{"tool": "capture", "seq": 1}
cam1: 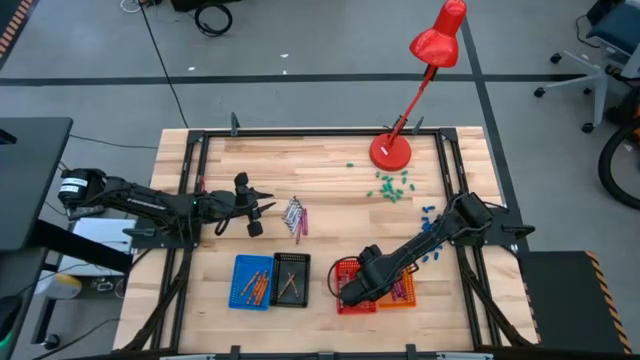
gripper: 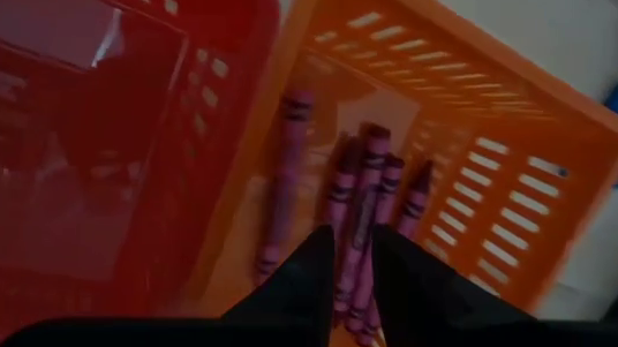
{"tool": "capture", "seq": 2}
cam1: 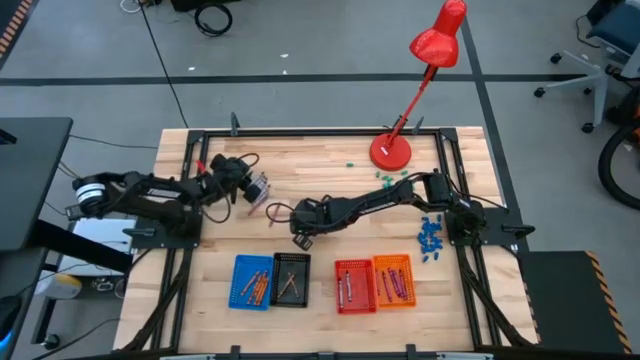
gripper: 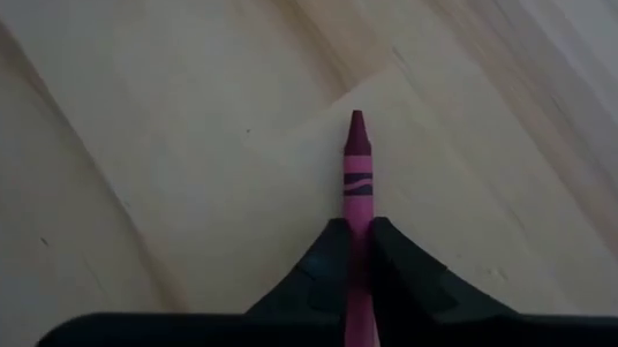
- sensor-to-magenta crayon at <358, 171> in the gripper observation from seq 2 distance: 8.8 centimetres
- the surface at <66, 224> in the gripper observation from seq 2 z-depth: 9.0 centimetres
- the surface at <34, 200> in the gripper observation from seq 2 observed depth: 9.1 centimetres
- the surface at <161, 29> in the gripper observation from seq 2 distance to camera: 9.2 centimetres
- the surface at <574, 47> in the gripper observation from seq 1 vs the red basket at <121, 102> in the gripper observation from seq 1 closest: The red basket at <121, 102> in the gripper observation from seq 1
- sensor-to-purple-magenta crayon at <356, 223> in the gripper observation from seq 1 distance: 14.9 centimetres
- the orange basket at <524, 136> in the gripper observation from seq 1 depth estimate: 13.2 centimetres
